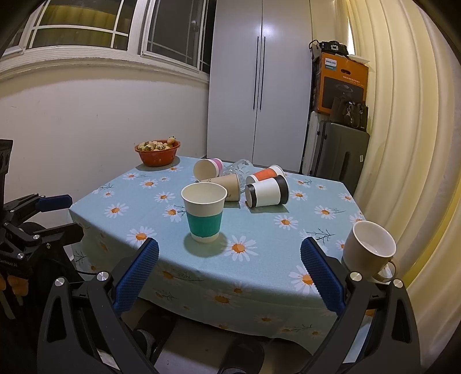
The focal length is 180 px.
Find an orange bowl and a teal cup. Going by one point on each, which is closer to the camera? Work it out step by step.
Orange bowl: pixel (152, 158), depth ~ 59.2 cm
Teal cup: pixel (200, 192), depth ~ 31.6 cm
Comparison: 31.6 < 59.2
Closer to the camera: teal cup
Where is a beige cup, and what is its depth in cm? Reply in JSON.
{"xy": [359, 257], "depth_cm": 20.9}
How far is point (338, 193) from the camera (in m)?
0.52
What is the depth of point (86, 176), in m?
0.61
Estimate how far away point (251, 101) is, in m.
1.55
